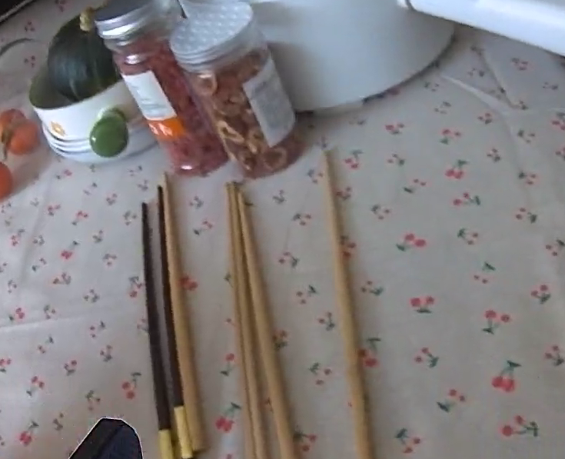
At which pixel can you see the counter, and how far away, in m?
[513, 354], 0.272 m

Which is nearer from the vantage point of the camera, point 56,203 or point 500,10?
point 500,10

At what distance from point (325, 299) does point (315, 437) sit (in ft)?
0.288

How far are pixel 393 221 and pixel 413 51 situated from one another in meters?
0.146

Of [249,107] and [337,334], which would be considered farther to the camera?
[249,107]

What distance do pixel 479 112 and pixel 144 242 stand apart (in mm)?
268

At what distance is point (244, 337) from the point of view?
0.330 metres

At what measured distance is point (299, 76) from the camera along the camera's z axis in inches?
16.03

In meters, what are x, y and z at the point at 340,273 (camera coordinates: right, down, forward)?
(0.035, 0.026, 0.338)

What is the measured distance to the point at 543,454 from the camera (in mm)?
232

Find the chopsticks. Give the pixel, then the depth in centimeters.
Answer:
(259,338), 32.6 centimeters

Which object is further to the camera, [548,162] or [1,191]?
[1,191]

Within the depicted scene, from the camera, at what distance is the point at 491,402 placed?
0.852 feet

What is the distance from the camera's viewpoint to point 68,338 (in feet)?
1.251

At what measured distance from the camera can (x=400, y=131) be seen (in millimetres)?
412

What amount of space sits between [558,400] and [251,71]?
27.0 centimetres

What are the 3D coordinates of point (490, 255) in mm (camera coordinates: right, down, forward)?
(122, 15, 317)

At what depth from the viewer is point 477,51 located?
1.464ft

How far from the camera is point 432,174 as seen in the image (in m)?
0.374
